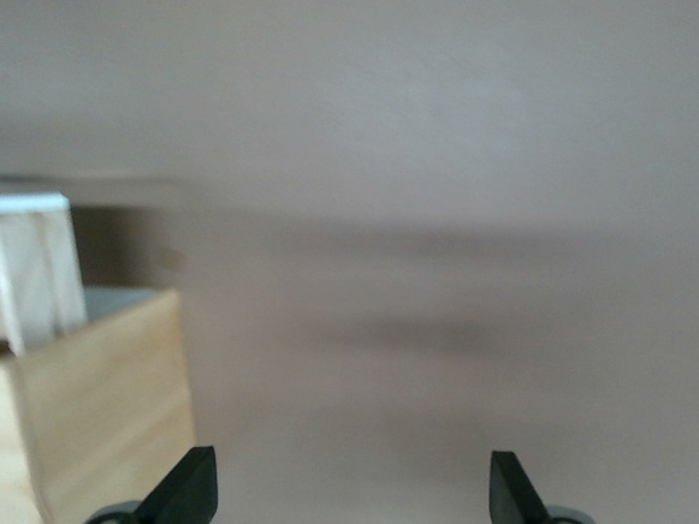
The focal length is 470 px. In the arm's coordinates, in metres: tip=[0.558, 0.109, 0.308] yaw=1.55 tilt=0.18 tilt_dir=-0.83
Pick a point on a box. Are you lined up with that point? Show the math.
Box: at (90, 397)
Going straight down, the gripper lands at: (413, 278)
Gap right in the picture ≈ -0.256 m
Gap up in the picture ≈ -0.074 m
Picture right, in the arm's axes = (cos(yaw), sin(yaw)) = (cos(1.55), sin(1.55)) = (0.021, 1.000)
Picture up, in the arm's axes = (-sin(yaw), cos(yaw)) = (-1.000, 0.021)
Move = gap right · picture right + gap up · picture up = -0.256 · (0.021, 1.000) + (-0.074) · (-1.000, 0.021) = (0.069, -0.258) m
Goal = tip + move = (0.558, 0.109) + (0.069, -0.258) = (0.627, -0.149) m
Length of the move = √(0.069² + (-0.258)²) = 0.267 m
Lined up (within 0.02 m)? 0.267 ≥ 0.02, so no
